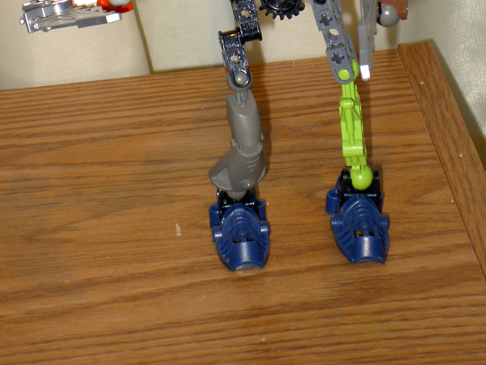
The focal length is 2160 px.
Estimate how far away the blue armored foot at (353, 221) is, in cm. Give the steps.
Edges: (349, 169), (349, 261)
Real size ≈ 3.7 cm
Apparent size = 261 − 169 = 92 px
Depth = focal length × real size ÷ apparent size = 2160 × 3.7 ÷ 92 = 86.9 cm
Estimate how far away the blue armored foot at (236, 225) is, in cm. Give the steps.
Edges: (247, 191), (247, 268)
Real size ≈ 3.1 cm
Apparent size = 268 − 191 = 77 px
Depth = focal length × real size ÷ apparent size = 2160 × 3.1 ÷ 77 = 87.0 cm
